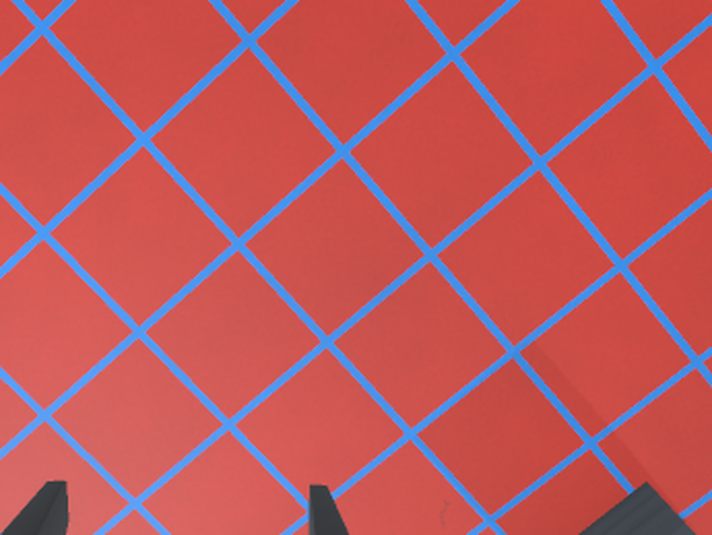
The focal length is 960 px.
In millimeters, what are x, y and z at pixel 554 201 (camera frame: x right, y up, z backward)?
(38, 12, -190)

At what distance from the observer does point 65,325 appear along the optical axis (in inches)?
7.29

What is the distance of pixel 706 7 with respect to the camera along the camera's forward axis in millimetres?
186

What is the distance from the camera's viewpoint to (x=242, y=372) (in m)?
0.19

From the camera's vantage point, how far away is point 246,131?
0.595ft

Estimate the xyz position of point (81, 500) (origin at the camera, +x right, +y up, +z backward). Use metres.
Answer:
(-0.057, -0.049, -0.193)

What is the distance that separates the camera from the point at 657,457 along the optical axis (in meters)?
0.20

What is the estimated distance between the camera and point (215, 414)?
19.2cm

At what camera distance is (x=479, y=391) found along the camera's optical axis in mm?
197

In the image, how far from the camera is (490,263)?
0.19m

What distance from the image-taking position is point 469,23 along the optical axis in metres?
0.18
